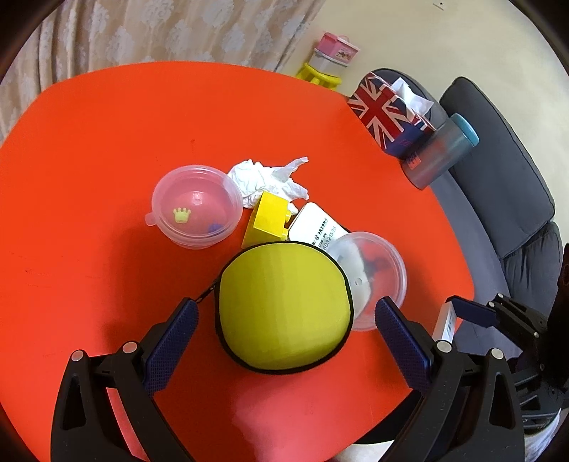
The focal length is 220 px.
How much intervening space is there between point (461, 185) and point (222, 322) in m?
1.062

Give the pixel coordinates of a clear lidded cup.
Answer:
(197, 210)

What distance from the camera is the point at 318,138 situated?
26.6cm

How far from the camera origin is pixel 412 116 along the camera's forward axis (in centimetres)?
27.2

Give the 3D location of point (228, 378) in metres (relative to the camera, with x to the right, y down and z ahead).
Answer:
(-0.035, 0.083, 0.109)

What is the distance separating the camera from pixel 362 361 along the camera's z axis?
0.490 feet

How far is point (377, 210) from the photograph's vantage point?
24.7cm

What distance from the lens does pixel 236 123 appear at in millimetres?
213

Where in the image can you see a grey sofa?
(505, 171)

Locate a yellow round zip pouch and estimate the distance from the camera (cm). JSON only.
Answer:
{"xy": [284, 306], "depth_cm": 10.7}

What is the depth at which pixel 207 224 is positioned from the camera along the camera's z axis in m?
0.139

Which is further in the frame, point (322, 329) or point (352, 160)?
point (352, 160)

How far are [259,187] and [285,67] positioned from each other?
4.672 ft

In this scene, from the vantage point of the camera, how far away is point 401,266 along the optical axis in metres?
0.108

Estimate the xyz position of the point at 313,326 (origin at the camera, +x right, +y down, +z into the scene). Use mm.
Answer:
(14, 44, 105)

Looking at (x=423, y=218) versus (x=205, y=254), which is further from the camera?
(x=423, y=218)

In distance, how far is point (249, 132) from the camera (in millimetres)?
215

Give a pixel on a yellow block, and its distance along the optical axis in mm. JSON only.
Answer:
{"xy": [268, 220], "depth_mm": 135}

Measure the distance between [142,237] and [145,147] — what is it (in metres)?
0.091

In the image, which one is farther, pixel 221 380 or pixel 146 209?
pixel 146 209

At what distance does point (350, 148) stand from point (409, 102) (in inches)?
7.60
